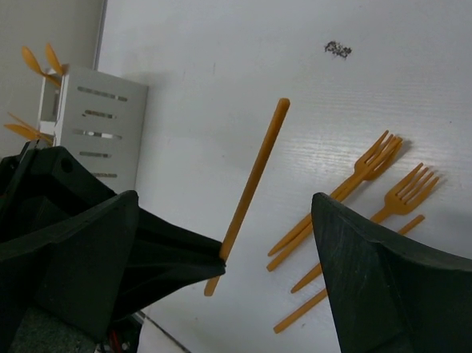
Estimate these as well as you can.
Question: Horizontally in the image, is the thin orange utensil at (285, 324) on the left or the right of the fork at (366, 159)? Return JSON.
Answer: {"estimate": "left"}

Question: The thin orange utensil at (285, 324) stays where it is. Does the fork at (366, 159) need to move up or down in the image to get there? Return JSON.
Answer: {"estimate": "down"}

